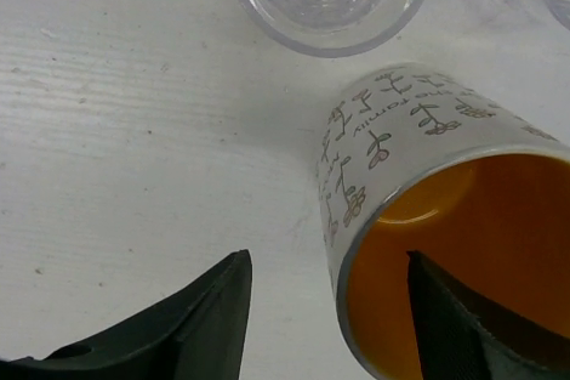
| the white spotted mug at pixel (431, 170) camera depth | 118 millimeters |
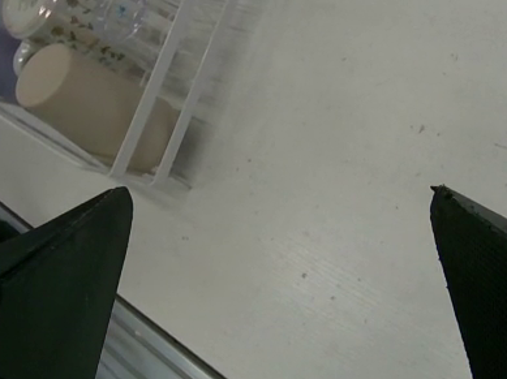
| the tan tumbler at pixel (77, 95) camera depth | 411 millimeters |
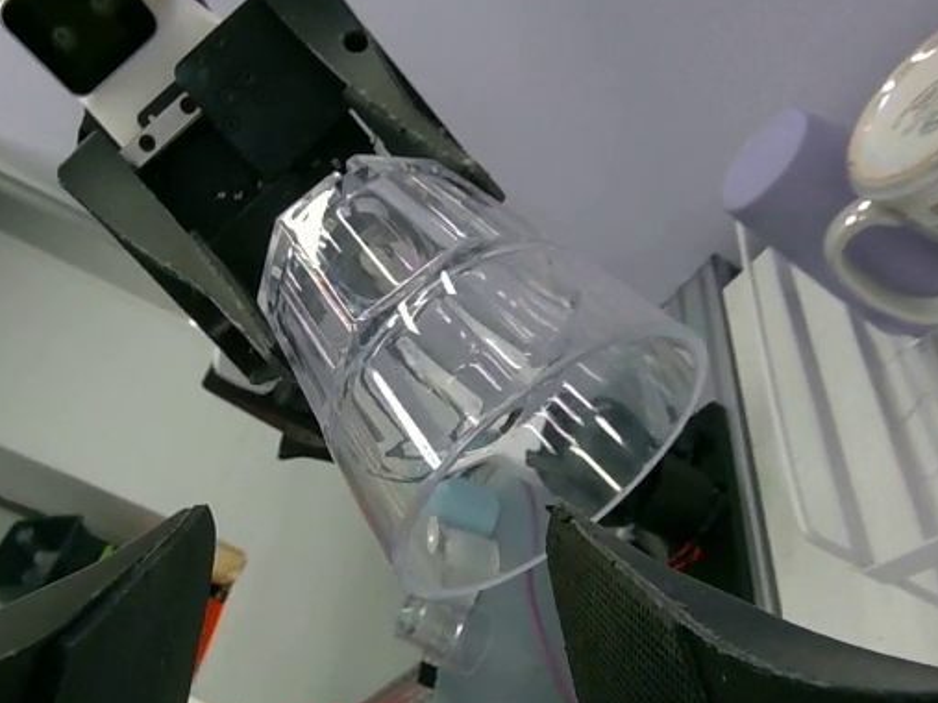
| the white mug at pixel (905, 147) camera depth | 298 millimeters |
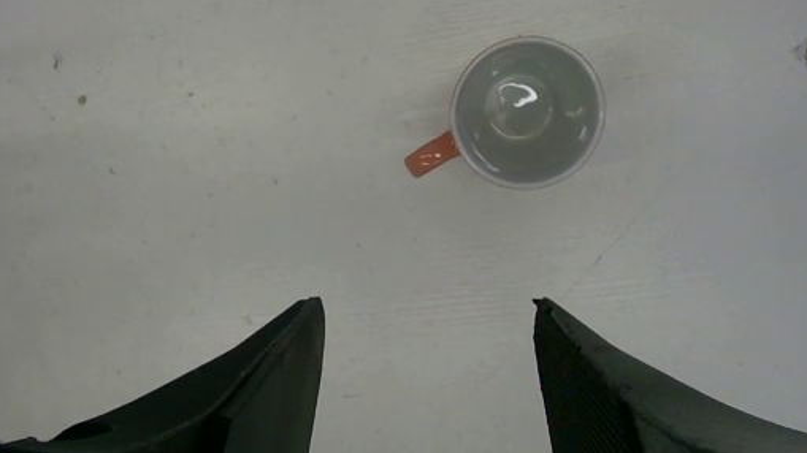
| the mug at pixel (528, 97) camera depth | 358 millimeters |
